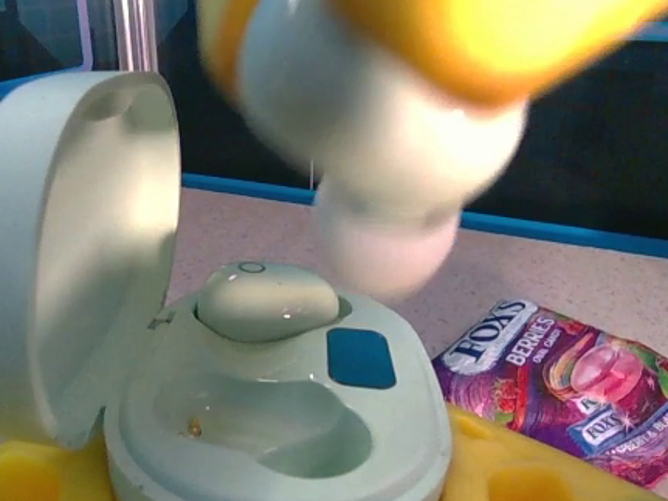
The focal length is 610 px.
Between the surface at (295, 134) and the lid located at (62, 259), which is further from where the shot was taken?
The lid located at (62, 259)
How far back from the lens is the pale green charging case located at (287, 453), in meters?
0.065 meters
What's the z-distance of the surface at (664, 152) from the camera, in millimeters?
657 millimeters
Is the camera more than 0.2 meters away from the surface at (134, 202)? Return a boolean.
False
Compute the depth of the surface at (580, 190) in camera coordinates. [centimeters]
69.9 centimeters
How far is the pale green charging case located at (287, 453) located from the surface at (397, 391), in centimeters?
1.5 centimeters
